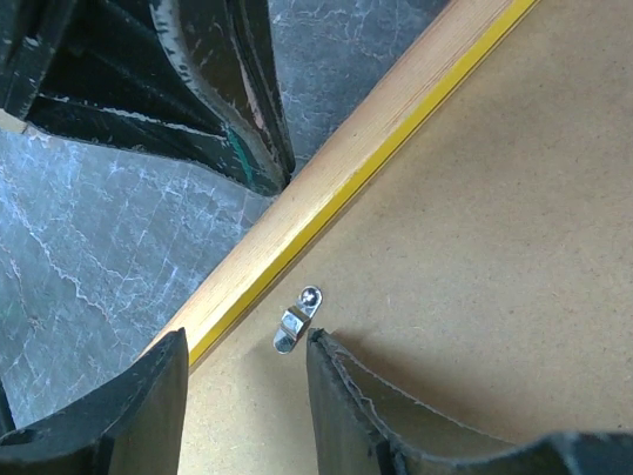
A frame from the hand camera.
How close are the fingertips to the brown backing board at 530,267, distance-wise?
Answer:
7.7 centimetres, roughly.
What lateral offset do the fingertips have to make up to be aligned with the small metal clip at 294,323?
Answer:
That's 1.5 centimetres right.
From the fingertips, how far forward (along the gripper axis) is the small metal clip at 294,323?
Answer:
The small metal clip at 294,323: 0.9 centimetres.
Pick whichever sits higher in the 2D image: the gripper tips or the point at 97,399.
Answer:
The gripper tips are higher in the 2D image.
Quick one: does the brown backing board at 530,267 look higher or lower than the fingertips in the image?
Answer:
In the image, the brown backing board at 530,267 appears higher than the fingertips.
